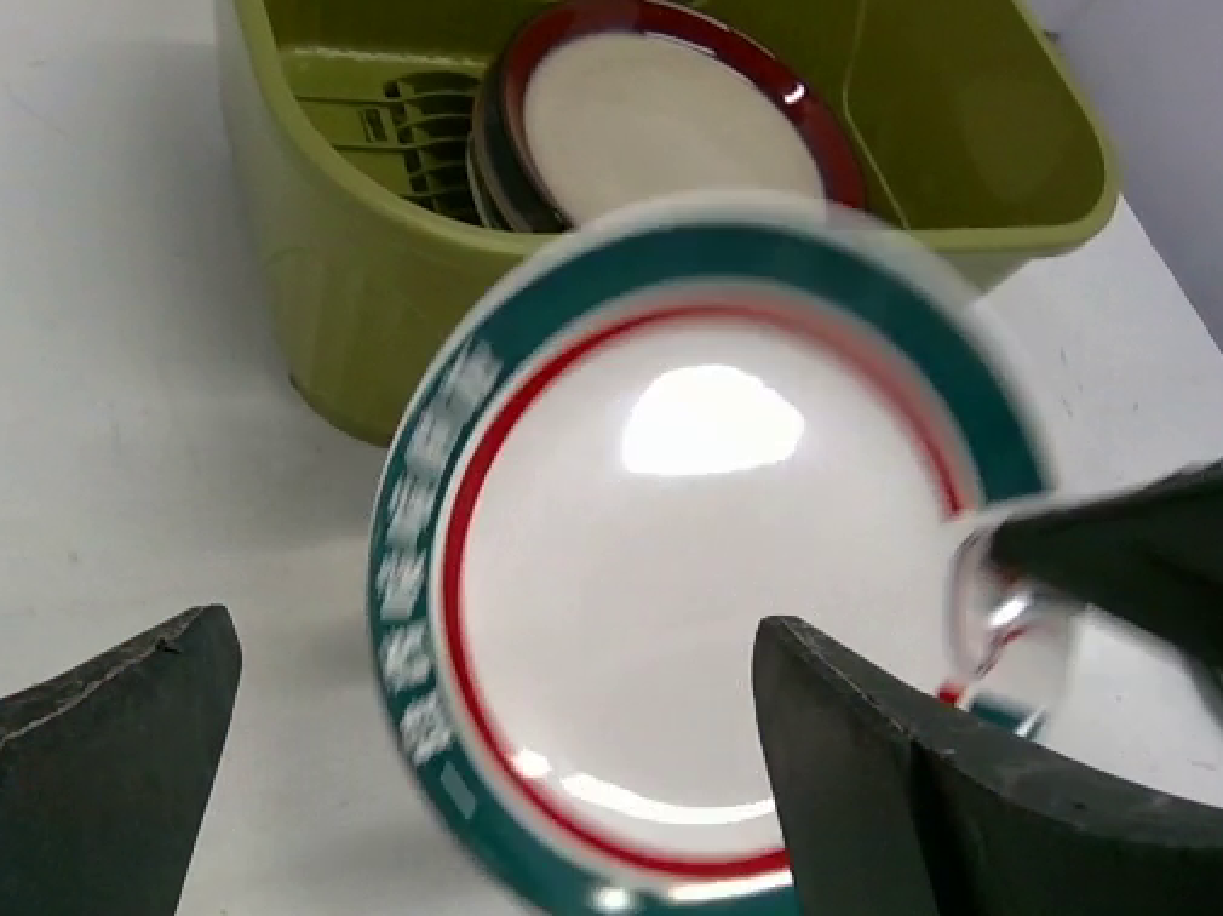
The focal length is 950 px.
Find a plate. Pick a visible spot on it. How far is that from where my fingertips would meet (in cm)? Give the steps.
Where the fingertips would meet: at (490, 635), depth ≈ 14.9 cm
Plate: at (722, 415), depth ≈ 27.7 cm
Ahead = object depth - fingertip depth = 27.7 - 14.9 = 12.8 cm
Right of the fingertips ≈ 6.3 cm
Down from the fingertips ≈ -4.9 cm
Total distance = √(ahead² + right² + down²) = √(12.8² + 6.3² + (-4.9)²) = 15.1 cm
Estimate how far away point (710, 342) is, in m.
0.272
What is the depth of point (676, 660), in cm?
27.3
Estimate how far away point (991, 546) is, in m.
0.277
